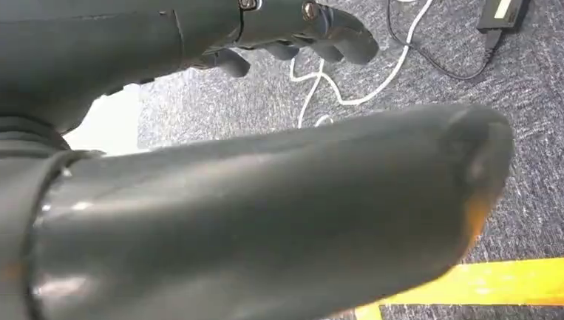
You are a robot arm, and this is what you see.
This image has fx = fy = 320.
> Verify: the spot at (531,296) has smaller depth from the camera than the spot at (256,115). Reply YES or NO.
YES
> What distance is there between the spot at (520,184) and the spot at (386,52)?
35.2 cm
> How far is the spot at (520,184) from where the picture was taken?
45.1 cm
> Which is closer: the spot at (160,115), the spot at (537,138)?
the spot at (537,138)
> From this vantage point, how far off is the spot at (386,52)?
66.0 cm
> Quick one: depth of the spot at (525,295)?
42.1 cm
